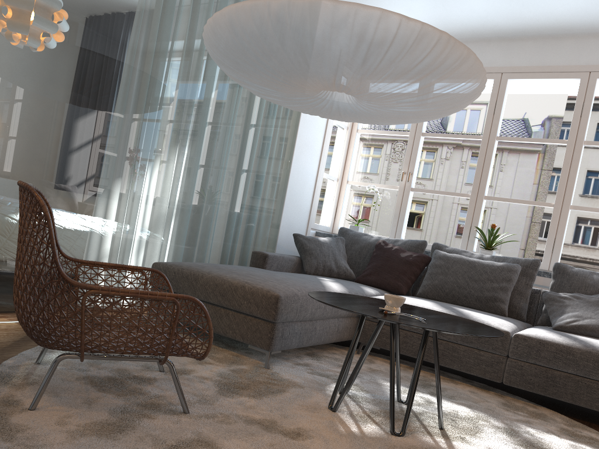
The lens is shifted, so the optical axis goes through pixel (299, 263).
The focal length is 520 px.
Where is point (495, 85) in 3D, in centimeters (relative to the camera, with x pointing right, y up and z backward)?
(174, 158, -458)

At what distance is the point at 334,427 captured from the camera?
1.99m

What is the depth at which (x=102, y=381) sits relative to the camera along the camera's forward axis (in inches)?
80.1

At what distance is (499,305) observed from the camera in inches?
142

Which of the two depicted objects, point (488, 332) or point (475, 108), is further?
point (475, 108)

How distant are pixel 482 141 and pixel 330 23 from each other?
2.98 metres

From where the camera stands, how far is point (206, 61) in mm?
3482

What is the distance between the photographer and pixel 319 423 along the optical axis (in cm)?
201

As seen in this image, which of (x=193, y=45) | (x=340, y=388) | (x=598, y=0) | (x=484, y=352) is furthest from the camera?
(x=598, y=0)

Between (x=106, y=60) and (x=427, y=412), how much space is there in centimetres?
251

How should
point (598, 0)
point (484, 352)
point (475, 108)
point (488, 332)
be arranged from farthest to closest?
point (475, 108), point (598, 0), point (484, 352), point (488, 332)

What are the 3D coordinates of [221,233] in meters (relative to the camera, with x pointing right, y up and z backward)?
(-0.59, 0.23, -3.92)

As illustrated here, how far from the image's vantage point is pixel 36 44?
253cm

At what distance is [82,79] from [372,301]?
193 cm

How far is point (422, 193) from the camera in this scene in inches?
2464

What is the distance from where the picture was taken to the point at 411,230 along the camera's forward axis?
6310 centimetres

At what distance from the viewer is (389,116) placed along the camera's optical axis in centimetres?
282

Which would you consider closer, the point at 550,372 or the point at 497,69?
the point at 550,372

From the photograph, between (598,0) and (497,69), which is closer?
(598,0)

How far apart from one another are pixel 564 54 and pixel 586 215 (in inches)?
2183

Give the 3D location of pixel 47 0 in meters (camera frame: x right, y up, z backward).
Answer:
(-1.24, 1.29, -2.54)

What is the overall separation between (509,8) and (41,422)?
4.28 meters

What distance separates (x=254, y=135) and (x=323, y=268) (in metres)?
1.18
